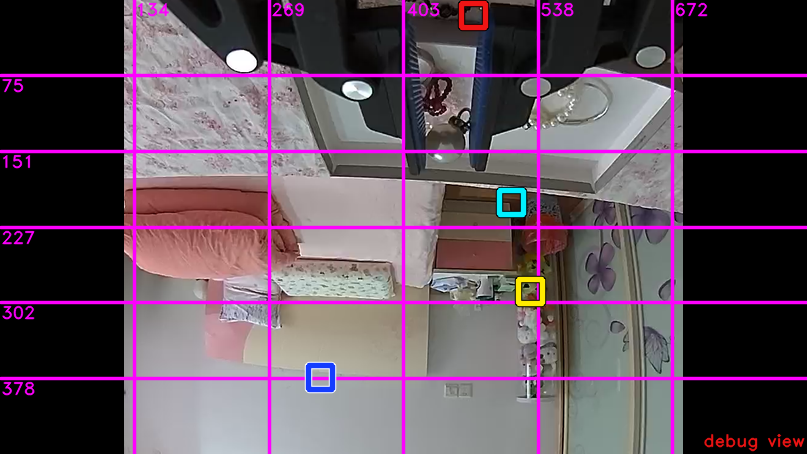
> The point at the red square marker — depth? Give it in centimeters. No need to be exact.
25 cm
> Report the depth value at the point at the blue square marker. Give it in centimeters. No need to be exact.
221 cm
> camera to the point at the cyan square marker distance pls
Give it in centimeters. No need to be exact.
219 cm
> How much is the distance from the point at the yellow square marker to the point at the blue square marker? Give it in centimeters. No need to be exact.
142 cm
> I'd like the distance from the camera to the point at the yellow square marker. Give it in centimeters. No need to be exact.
217 cm
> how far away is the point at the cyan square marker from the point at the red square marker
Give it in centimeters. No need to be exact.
202 cm
